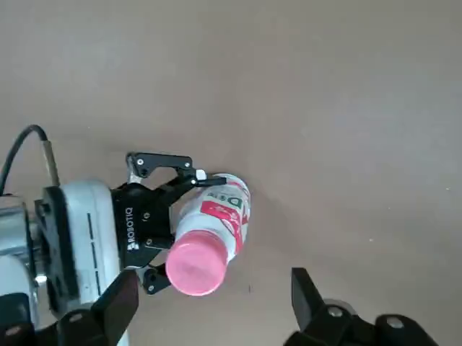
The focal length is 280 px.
Which way, up or down in the wrist camera picture, should the jaws move so they point straight at the drink bottle?
A: down
B: up
B
Forward distance along the tool axis, fingertips to the drink bottle?
A: 0.109 meters
B: 0.053 meters
C: 0.221 meters
D: 0.451 meters
B
